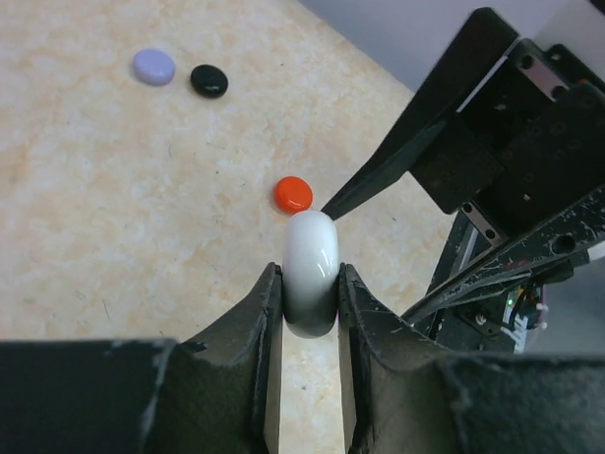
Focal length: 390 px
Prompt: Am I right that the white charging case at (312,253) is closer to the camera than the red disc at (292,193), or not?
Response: yes

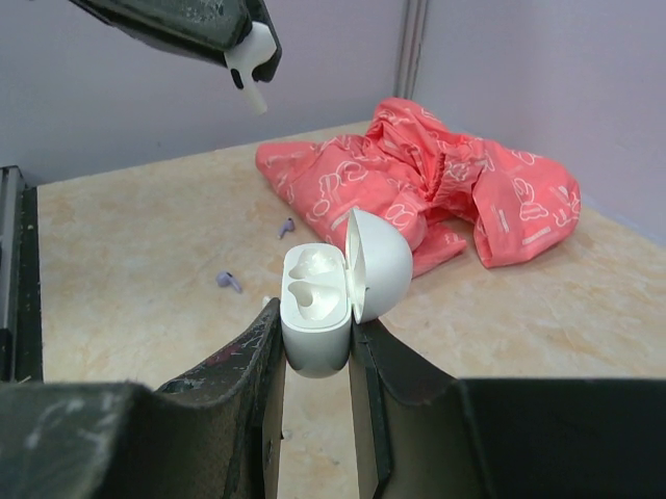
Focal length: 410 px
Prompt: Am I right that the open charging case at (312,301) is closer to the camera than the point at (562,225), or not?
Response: yes

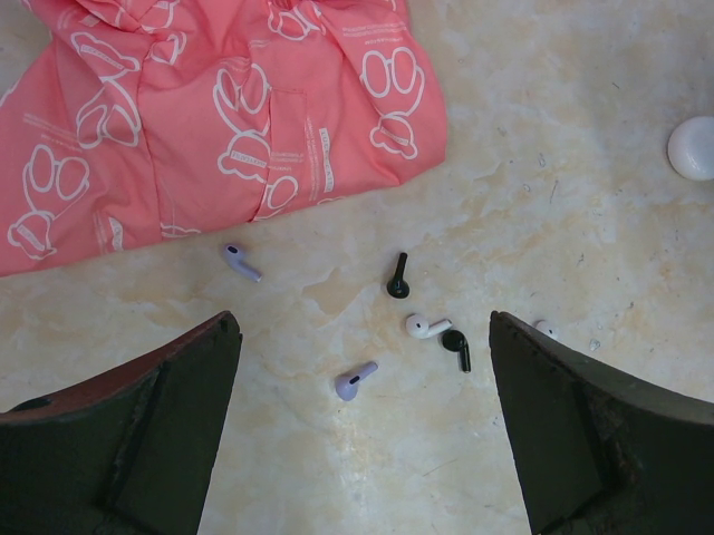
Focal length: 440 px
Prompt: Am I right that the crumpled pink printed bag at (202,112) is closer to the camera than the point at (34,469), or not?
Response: no

